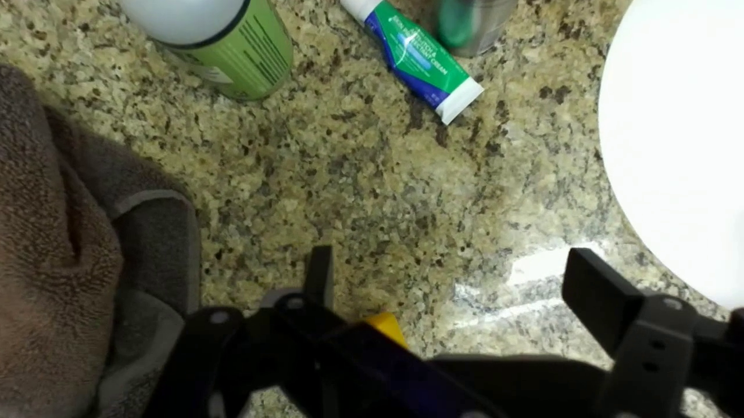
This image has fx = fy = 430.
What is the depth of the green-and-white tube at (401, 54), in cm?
28.7
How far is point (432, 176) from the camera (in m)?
0.304
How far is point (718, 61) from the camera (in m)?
0.292
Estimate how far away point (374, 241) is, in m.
0.304
